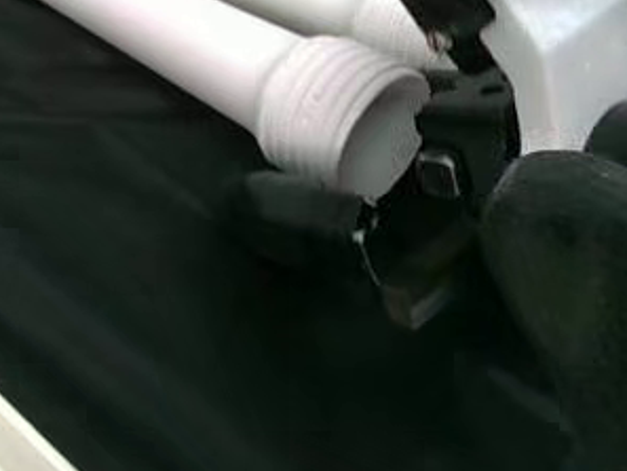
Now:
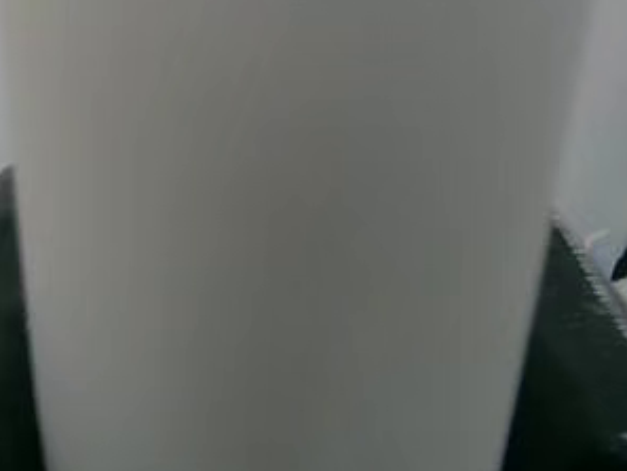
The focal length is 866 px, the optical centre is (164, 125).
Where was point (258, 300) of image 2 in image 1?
out of view
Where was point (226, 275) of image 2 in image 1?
out of view
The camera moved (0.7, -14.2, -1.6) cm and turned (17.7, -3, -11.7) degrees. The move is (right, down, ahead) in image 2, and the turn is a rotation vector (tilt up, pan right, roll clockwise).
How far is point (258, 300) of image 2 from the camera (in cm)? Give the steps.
Same point in image 1: out of view, so can't triangulate
Estimated depth ≈ 6.0 cm
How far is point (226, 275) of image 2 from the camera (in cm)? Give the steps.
Same point in image 1: out of view, so can't triangulate
Estimated depth ≈ 6.0 cm
